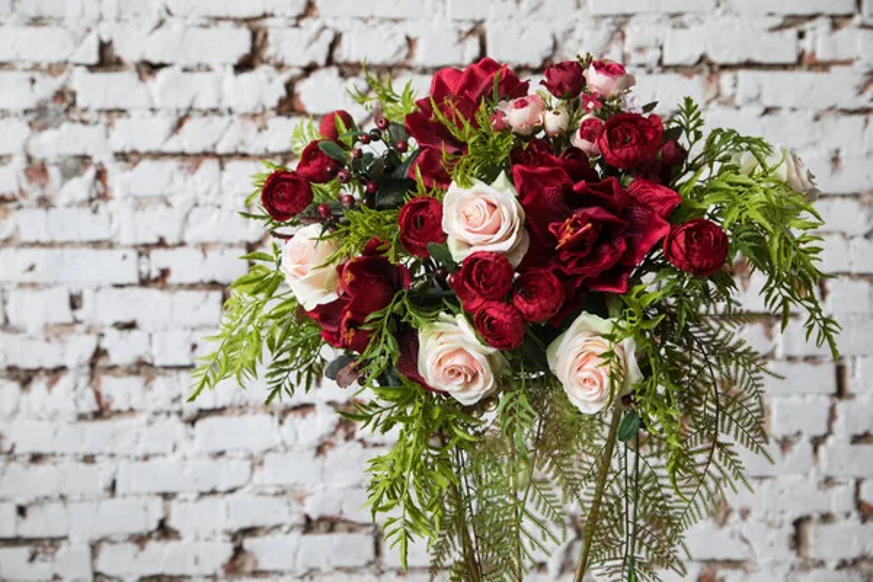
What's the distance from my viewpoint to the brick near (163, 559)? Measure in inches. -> around 84.3 in
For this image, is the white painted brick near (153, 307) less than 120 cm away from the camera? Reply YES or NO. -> NO
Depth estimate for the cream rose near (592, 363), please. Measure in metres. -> around 1.194 m
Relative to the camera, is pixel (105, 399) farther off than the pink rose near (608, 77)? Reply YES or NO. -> YES
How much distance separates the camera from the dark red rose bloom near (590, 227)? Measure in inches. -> around 46.9 in
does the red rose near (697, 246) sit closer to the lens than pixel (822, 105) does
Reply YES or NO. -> YES
